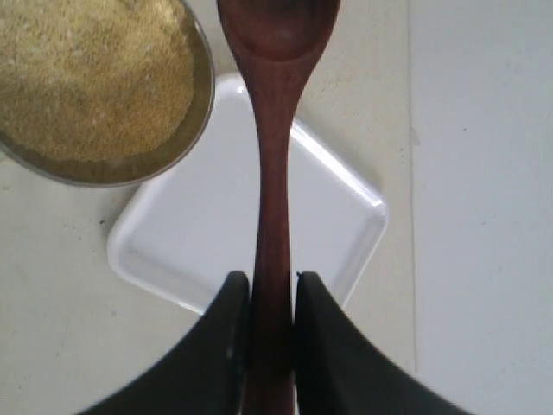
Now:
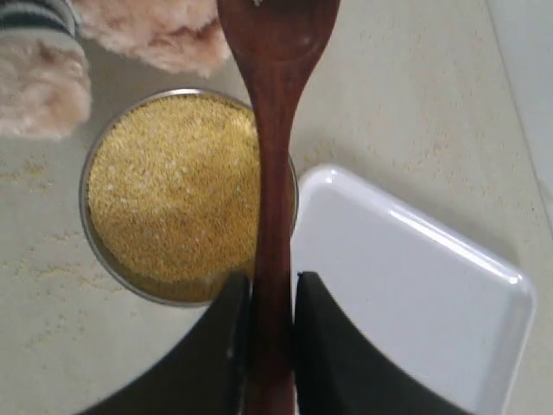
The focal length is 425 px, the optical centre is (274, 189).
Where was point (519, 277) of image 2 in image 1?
[380, 202]
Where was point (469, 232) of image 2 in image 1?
[349, 160]
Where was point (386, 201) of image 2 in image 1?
hidden
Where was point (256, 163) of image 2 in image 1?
[171, 55]
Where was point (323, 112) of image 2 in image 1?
hidden
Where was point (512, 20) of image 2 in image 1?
out of view
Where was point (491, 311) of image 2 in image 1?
[350, 229]
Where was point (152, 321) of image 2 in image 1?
[31, 200]
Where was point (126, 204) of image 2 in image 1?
[14, 67]
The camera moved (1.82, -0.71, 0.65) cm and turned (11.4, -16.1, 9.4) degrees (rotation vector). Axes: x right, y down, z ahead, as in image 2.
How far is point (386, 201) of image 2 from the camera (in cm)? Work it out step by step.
In image 1: hidden, so can't triangulate
Estimated depth ≈ 37.5 cm
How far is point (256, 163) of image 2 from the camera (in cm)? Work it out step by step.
In image 1: (171, 55)
Lens distortion: small
Corrected for the turn = (171, 55) rotated by (-11.4, 16.1, -9.4) degrees = (281, 154)
Shift in x = 281 - 256 = 25 px
Pixels from centre = 281 - 274 = 7 px
Depth = (focal length × move right - pixels from centre × move ahead) / shift = (425 × 1.82 - 7 × 0.65) / 25 = (773.5 - 4.55) / 25 = 768.95 / 25 = 30.8 cm
